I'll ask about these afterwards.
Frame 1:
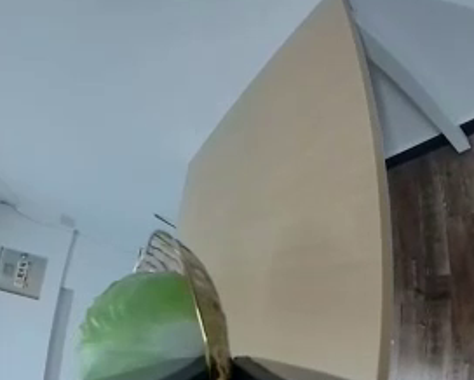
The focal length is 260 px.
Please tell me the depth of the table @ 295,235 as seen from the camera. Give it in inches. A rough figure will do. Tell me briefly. Depth: 16 inches.
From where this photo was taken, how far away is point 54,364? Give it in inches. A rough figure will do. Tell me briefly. It's 83 inches away.
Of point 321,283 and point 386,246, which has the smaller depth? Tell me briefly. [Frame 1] Point 386,246 sits closer.
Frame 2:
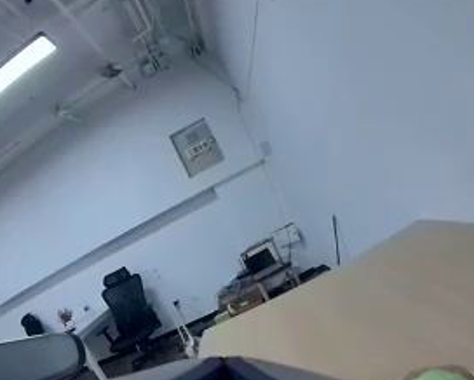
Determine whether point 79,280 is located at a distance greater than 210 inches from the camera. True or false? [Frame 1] False.
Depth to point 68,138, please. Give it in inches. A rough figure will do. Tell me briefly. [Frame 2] That's 125 inches.
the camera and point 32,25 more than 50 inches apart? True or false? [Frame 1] False.
